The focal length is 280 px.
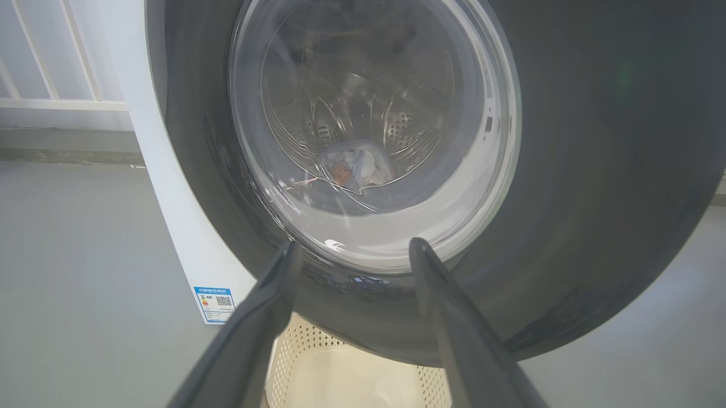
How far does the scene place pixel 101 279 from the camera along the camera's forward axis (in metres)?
0.68

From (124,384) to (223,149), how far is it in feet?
1.63

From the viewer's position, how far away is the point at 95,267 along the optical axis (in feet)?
2.32

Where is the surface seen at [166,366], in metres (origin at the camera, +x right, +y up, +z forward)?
(-0.374, -0.328, 0.517)

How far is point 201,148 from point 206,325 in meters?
0.45

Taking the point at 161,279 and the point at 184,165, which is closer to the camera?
the point at 184,165

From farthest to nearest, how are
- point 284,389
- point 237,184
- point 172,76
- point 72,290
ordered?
point 72,290
point 284,389
point 237,184
point 172,76

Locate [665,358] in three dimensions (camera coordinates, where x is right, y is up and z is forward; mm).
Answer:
(678, -363, 570)

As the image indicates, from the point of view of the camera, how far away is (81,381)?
47.6 cm

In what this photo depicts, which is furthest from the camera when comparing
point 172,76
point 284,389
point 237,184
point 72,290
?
point 72,290

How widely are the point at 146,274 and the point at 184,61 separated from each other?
2.195ft

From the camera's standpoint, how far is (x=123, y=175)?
1093 mm

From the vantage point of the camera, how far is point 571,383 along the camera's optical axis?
0.53 meters

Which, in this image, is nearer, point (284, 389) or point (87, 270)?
point (284, 389)

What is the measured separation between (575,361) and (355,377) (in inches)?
18.29

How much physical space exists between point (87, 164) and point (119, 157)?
16.1cm

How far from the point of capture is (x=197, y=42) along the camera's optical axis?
278 millimetres

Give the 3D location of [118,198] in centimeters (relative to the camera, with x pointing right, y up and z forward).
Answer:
(-87.6, -0.8, 97.7)

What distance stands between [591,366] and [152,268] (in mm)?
1067

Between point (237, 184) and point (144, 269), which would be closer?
point (237, 184)

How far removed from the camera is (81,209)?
0.90 m

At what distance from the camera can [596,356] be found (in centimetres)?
57.6

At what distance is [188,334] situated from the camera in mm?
578
